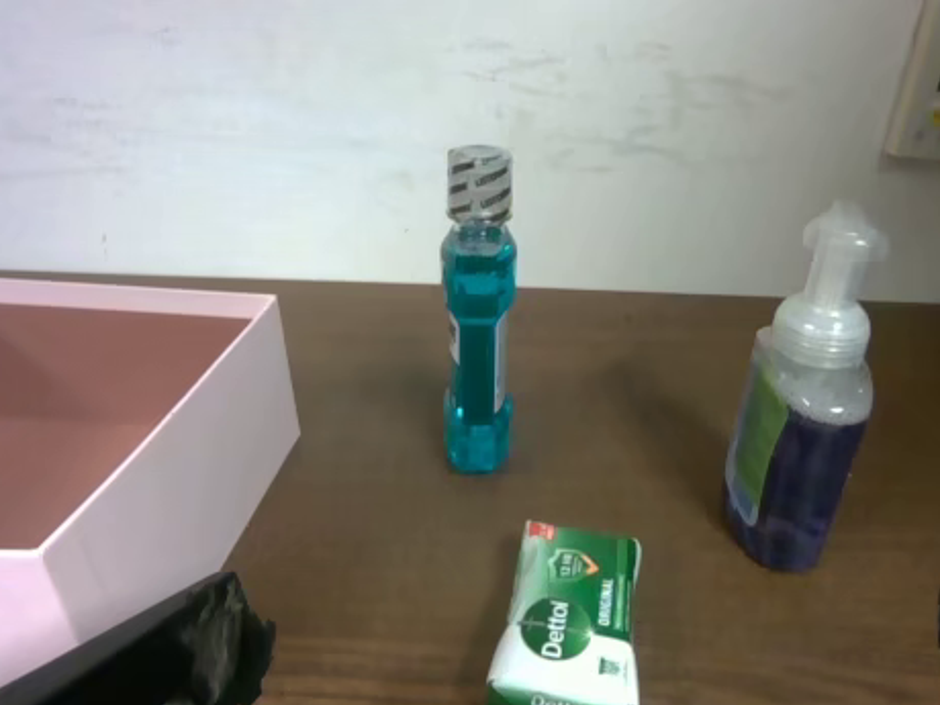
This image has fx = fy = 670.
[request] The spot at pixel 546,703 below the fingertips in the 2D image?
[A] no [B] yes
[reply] B
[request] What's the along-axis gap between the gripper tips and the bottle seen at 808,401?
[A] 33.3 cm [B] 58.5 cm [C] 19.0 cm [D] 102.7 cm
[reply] C
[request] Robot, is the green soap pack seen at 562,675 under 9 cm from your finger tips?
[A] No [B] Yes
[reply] A
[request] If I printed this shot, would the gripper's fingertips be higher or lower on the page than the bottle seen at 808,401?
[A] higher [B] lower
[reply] B
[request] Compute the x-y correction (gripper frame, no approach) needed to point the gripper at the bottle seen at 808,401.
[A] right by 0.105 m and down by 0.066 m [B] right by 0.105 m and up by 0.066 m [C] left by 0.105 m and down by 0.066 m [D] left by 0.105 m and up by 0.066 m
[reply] A
